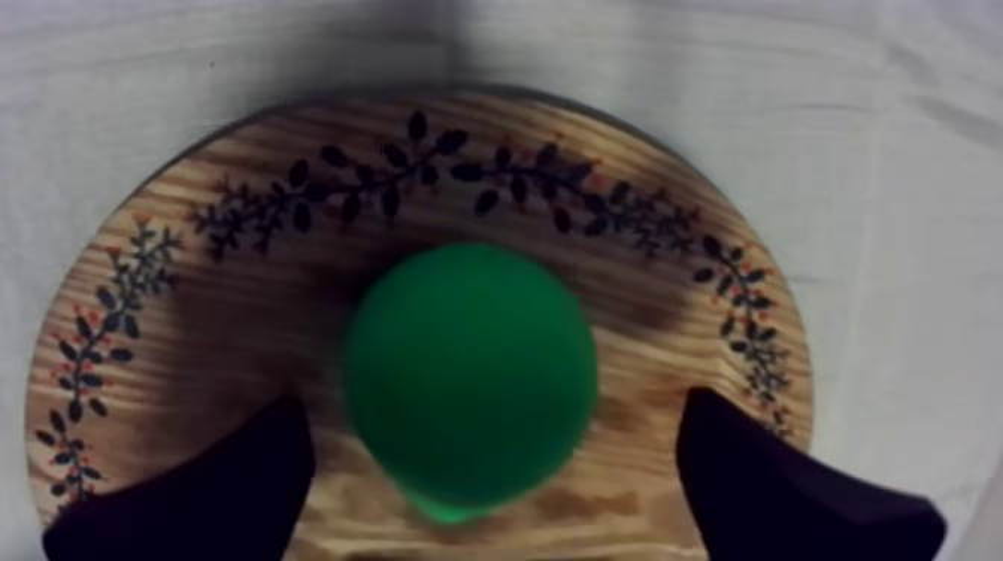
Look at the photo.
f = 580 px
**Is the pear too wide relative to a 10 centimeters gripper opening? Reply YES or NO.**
NO

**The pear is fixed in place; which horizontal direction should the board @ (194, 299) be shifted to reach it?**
right

